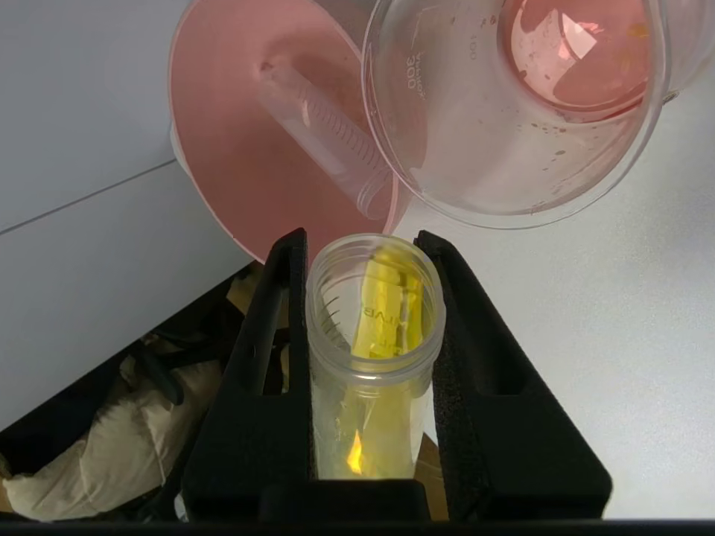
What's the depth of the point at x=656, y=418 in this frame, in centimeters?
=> About 27 cm.
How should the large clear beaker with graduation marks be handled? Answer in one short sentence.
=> Grip it gently and keep it upright, as it may crack or spill.
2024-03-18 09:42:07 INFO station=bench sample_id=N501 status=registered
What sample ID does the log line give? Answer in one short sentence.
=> The sample ID in the log line is N501.
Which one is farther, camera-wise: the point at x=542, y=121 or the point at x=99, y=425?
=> The point at x=99, y=425.
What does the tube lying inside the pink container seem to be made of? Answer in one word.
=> Plastic
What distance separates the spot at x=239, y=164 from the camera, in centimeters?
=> About 30 cm.
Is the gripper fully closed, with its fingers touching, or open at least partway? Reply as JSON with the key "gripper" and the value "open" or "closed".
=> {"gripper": "open"}
